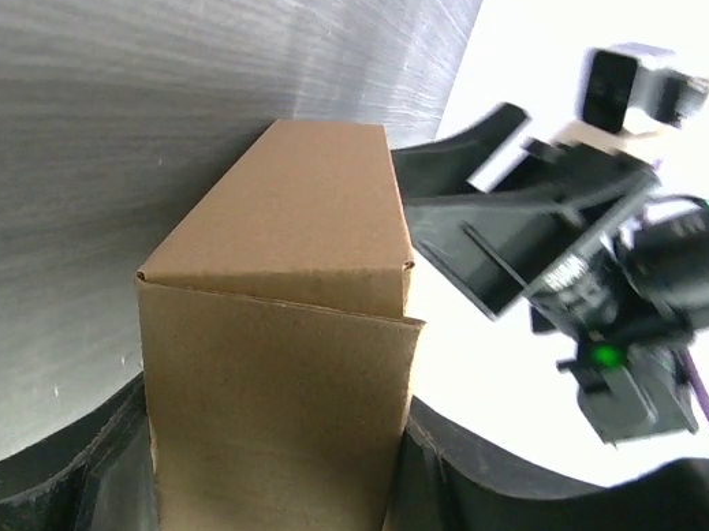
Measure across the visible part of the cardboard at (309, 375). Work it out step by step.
True size ≈ 4.9 cm
Edge pixels: (146, 389), (410, 367)
Apparent size = √((410 - 146)² + (389 - 367)²) = 265 px
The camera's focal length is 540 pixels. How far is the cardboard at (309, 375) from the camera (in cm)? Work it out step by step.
Depth = focal length · true size / apparent size = 540 · 4.9 / 265 = 10.0 cm
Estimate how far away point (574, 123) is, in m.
0.323
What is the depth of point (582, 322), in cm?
34.4
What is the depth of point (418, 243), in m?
0.256
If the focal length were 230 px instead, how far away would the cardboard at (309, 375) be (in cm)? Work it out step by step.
Depth = focal length · true size / apparent size = 230 · 4.9 / 265 = 4.3 cm
